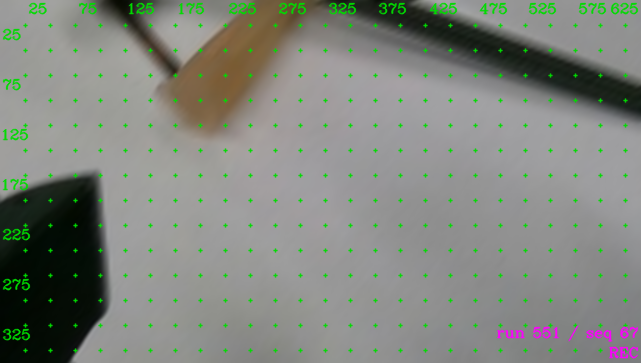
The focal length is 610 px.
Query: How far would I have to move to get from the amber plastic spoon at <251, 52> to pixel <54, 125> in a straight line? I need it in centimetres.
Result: 6.9
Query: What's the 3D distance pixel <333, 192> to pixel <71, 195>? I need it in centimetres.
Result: 9.4
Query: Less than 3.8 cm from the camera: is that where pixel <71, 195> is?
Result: no
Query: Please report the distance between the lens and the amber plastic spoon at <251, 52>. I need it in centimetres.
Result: 19.5
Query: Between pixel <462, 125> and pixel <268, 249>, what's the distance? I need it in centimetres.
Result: 6.7
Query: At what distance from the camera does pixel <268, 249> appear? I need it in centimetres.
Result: 16.0
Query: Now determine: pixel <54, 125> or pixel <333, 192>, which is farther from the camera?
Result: pixel <54, 125>
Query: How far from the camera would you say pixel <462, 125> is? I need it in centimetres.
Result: 17.7
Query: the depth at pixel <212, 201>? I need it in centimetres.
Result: 17.2
